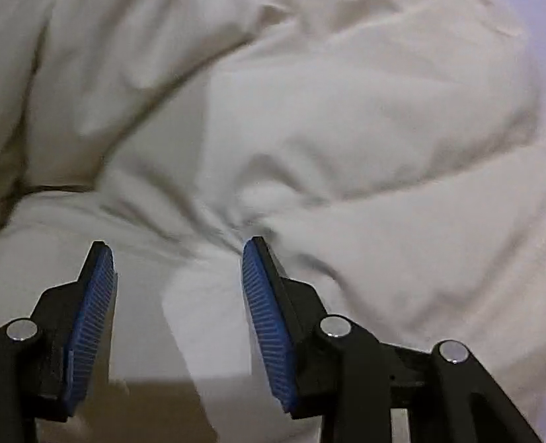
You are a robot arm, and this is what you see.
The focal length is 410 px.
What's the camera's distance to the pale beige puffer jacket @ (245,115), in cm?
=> 13.1 centimetres
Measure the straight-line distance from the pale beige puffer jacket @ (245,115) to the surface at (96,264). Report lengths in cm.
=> 6.8 centimetres
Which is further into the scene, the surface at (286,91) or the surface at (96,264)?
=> The surface at (286,91)
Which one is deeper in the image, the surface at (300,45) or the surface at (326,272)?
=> The surface at (300,45)
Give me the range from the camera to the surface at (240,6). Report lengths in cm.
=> 13.5 centimetres
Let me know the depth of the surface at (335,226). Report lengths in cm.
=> 12.7 centimetres
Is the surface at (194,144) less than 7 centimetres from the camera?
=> No
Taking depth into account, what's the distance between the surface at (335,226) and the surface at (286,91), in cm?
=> 4.8 centimetres
